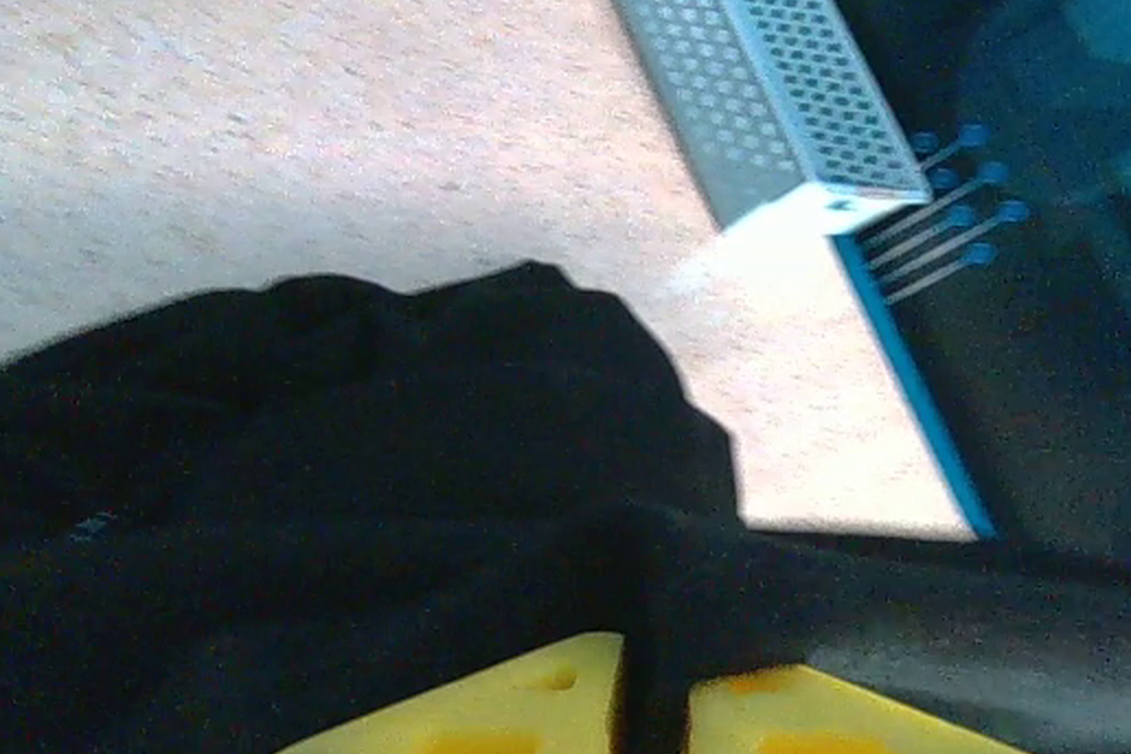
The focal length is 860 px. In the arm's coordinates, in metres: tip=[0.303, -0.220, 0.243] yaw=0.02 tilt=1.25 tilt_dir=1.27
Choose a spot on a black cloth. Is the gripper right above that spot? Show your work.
Black cloth: at (492, 441)
Going straight down, the gripper lands at: (651, 678)
Error right in the image ≈ 0.065 m, ignoring height (the point only appears left of the landing spot because of the viewpoint)
Error up in the image ≈ 0.125 m
Image right, in the arm's axes = (cos(yaw), sin(yaw)) = (cos(0.02), sin(0.02)) = (1.000, 0.020)
Image up, in the arm's axes = (-sin(yaw), cos(yaw)) = (-0.020, 1.000)
Move = error right × image right + error up × image up = 0.065 × (1.000, 0.020) + 0.125 × (-0.020, 1.000) = (0.062, 0.126) m
Goal = tip + move = (0.303, -0.220) + (0.062, 0.126) = (0.365, -0.094) m
Length of the move = √(0.062² + 0.126²) = 0.140 m
Lined up (within 0.02 m)? 0.140 ≥ 0.02, so no
